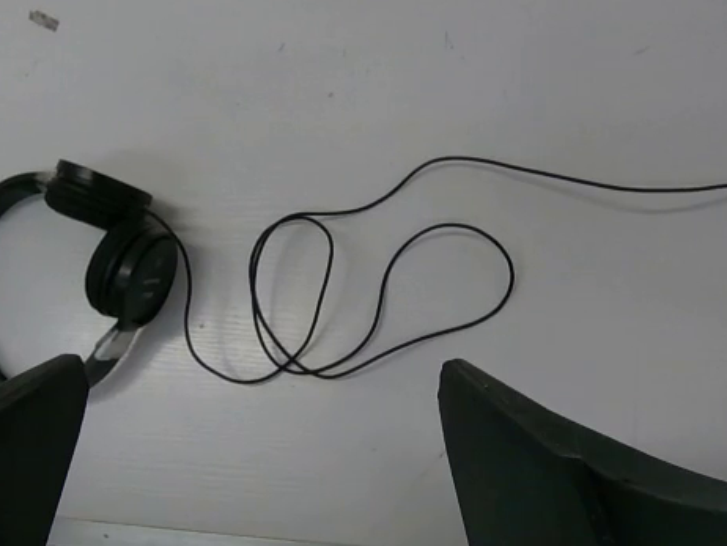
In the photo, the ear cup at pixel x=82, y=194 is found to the left of the gripper.
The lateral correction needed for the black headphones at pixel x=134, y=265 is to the left.
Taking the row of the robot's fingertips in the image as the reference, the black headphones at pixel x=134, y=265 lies above it.
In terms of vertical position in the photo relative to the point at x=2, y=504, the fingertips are further up.
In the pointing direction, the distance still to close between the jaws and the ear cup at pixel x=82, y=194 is 218 millimeters.
